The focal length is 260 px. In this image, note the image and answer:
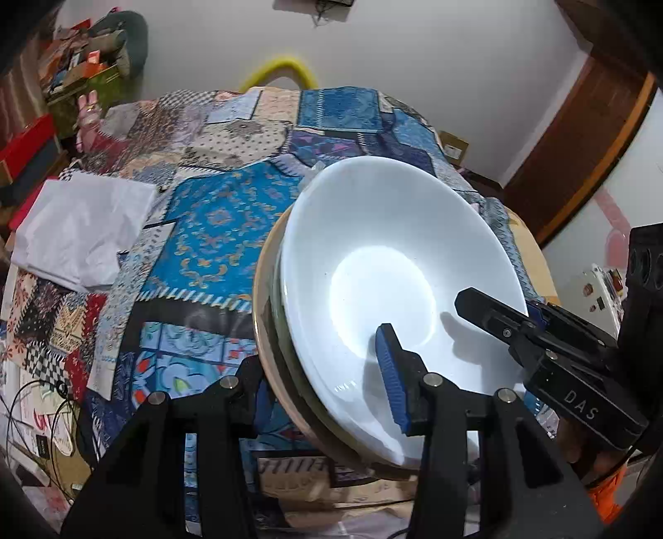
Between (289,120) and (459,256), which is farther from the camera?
(289,120)

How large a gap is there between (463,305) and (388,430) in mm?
86

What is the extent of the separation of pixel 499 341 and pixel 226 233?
0.307 metres

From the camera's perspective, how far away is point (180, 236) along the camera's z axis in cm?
27.3

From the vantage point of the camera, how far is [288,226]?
84 mm

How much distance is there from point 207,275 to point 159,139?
0.732 metres

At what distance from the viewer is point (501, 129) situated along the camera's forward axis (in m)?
1.556

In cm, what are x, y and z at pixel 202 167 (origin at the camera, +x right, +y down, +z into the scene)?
(-28.4, -22.0, 47.3)

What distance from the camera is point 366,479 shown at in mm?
171

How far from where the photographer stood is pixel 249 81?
1174mm

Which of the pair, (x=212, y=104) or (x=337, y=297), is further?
(x=212, y=104)

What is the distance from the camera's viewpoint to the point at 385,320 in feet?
0.443

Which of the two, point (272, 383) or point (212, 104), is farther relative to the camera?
point (212, 104)

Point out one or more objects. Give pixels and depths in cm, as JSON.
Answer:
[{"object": "patchwork bedspread", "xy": [216, 224], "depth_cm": 30.2}, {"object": "white bowl", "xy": [394, 269], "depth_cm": 14.9}, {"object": "tan-rimmed plate", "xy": [265, 331], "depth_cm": 8.4}]

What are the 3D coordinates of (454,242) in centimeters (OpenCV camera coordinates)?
(7.8, -1.6, 14.9)

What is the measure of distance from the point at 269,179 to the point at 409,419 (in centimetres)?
39.5

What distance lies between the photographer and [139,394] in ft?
0.552

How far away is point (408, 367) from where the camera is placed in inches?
3.35
